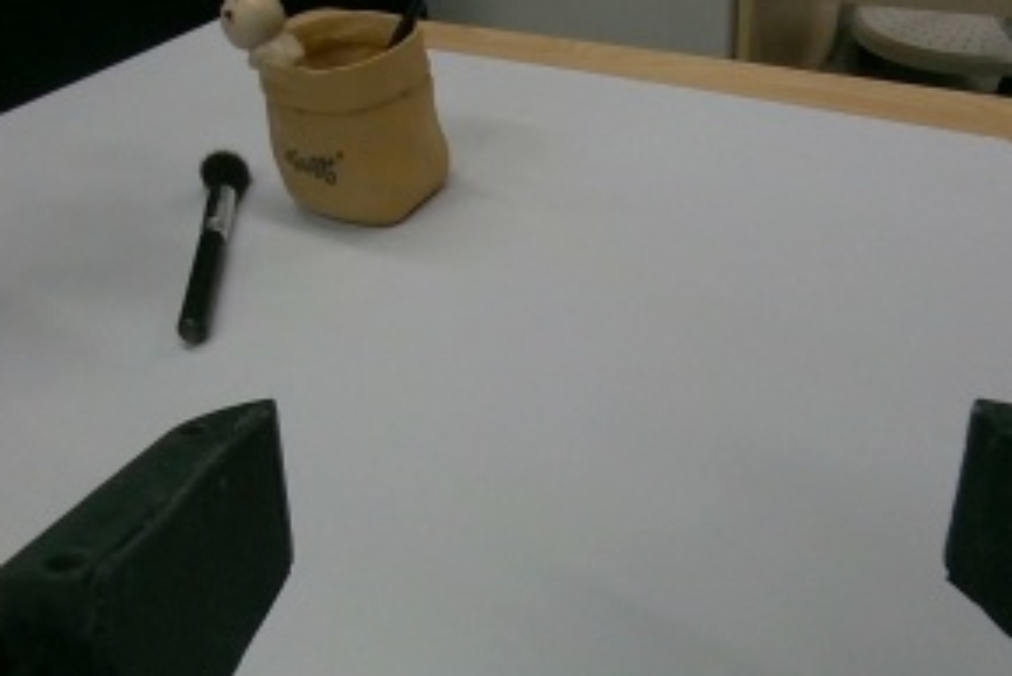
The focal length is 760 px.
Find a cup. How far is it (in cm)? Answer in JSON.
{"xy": [351, 124], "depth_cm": 33.1}
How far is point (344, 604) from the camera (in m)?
0.217
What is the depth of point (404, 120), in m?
0.341
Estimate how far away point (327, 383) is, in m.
0.288
